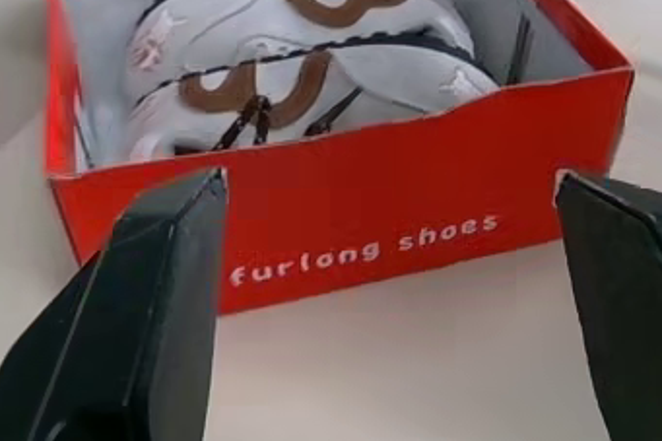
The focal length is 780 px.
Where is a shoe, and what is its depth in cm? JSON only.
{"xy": [216, 20], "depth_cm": 33.0}
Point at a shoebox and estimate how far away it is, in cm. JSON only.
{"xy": [340, 210], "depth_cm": 26.0}
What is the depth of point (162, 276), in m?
0.070
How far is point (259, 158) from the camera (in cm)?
23.6
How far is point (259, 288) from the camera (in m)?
0.275
